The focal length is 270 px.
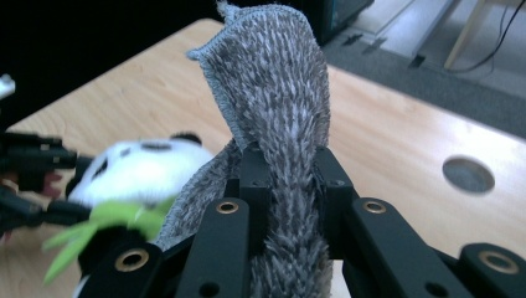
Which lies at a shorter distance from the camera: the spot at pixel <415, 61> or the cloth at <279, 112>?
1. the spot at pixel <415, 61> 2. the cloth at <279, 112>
2. the cloth at <279, 112>
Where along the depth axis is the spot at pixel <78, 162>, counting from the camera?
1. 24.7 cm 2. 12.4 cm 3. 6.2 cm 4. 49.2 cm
1. 24.7 cm
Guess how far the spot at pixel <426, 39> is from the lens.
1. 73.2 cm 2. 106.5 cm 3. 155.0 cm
3. 155.0 cm
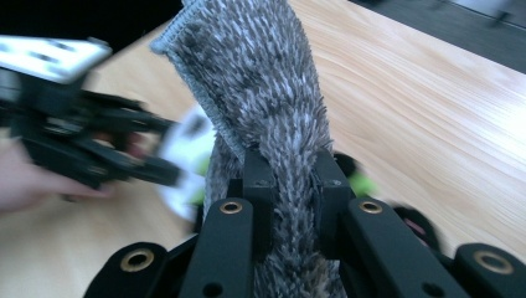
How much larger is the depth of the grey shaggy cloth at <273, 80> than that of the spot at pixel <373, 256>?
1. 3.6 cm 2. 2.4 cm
1. 3.6 cm
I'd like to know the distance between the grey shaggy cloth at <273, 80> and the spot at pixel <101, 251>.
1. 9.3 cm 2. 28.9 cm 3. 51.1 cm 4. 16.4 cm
2. 28.9 cm
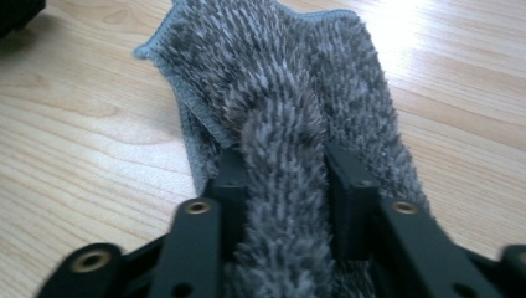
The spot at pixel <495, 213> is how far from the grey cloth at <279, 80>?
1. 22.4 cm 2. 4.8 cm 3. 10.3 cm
3. 10.3 cm
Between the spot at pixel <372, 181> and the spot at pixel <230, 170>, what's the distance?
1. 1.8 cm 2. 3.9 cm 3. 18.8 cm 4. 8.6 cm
2. 3.9 cm
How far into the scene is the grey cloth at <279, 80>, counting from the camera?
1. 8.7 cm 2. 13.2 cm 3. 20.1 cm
1. 8.7 cm
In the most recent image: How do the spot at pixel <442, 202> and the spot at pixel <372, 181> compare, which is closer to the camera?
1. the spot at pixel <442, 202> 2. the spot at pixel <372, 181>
2. the spot at pixel <372, 181>
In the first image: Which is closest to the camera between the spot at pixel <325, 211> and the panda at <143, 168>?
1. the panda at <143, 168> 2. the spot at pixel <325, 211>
2. the spot at pixel <325, 211>
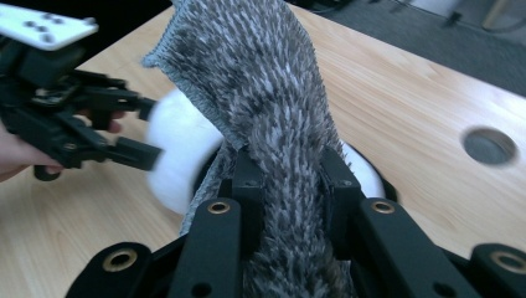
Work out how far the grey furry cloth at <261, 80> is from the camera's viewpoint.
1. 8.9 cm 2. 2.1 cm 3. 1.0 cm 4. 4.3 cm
1. 8.9 cm
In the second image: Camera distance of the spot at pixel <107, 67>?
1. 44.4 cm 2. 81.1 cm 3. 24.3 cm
1. 44.4 cm
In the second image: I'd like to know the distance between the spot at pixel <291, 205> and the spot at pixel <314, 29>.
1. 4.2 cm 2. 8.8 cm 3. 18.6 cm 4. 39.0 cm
4. 39.0 cm
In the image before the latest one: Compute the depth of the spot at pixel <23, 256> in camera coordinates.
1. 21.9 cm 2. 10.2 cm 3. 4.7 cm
2. 10.2 cm
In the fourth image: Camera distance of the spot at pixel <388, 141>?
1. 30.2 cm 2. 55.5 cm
1. 30.2 cm
